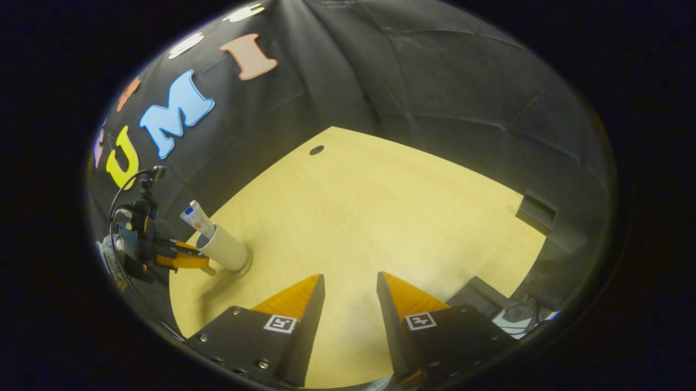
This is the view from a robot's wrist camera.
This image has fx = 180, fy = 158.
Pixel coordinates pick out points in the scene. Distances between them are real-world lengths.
Please determine how far apart point (344, 166) and point (306, 163) are.
Answer:
roughly 15.8 centimeters
Kindly provide the distance between point (219, 136) and point (299, 77).
Answer:
roughly 42.1 centimeters
I'd like the distance from the camera to point (344, 166).
Answer:
roughly 42.9 centimeters
How far away from the viewer does point (235, 257) sit?
Answer:
roughly 29.2 centimeters
What is the direct line distance between point (235, 257) and point (222, 229)?
Answer:
roughly 7.2 centimeters
Point (306, 163) is how far from the camera?
Answer:
roughly 52.5 centimeters
Please tell me whether point (208, 168) or point (222, 229) is farther from the camera.
Answer:
point (208, 168)
